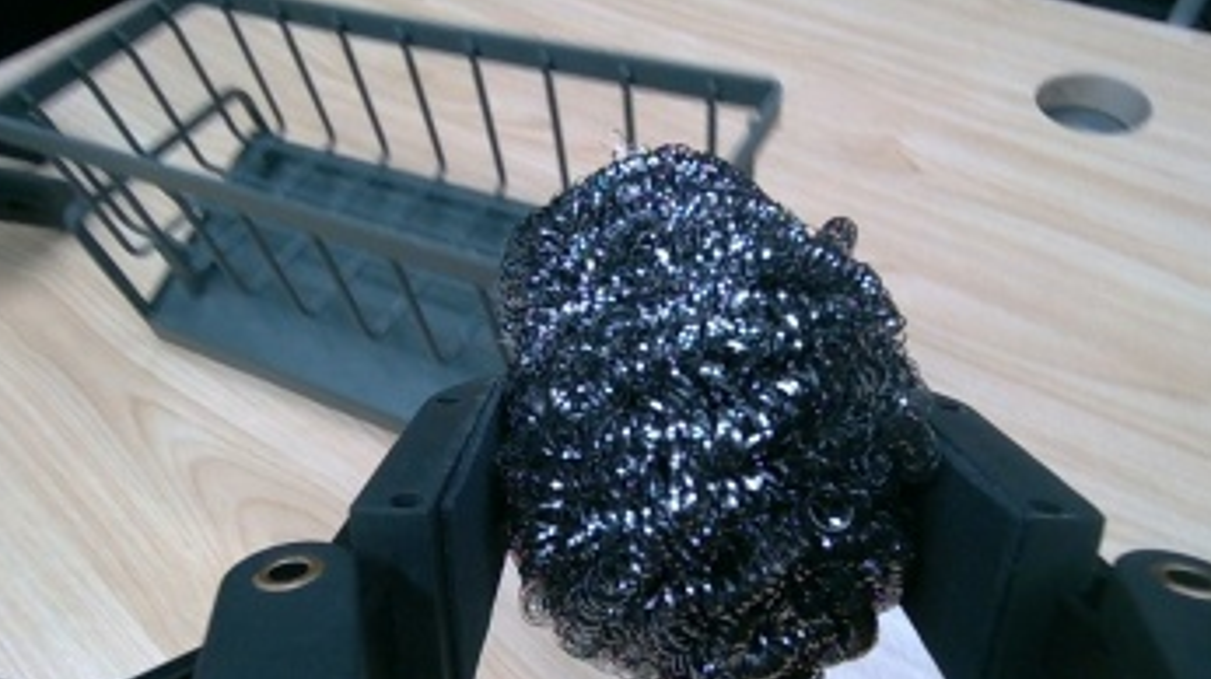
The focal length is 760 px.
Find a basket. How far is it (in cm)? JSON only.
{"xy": [257, 194], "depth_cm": 20.7}
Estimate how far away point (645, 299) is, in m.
0.079
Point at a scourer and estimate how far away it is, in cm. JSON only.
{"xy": [719, 449], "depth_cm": 7.1}
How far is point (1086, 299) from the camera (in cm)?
28.5
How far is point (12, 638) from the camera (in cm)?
24.1
